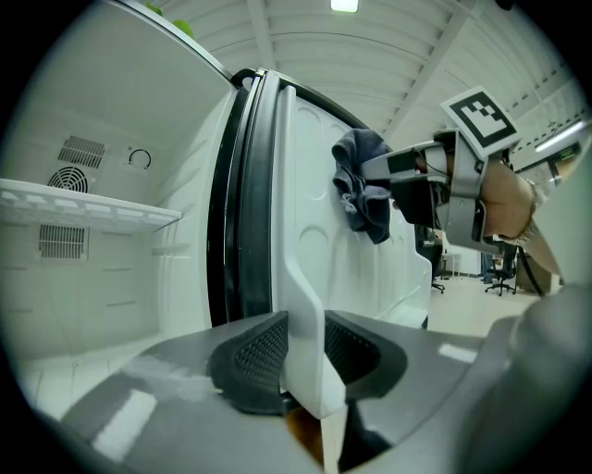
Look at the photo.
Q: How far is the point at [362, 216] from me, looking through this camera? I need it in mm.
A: 166 mm, roughly.
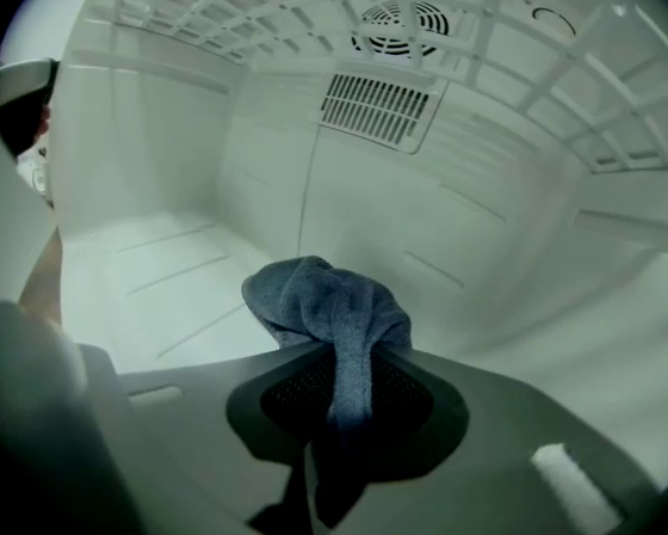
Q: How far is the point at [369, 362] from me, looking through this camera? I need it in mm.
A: 96 mm, roughly.
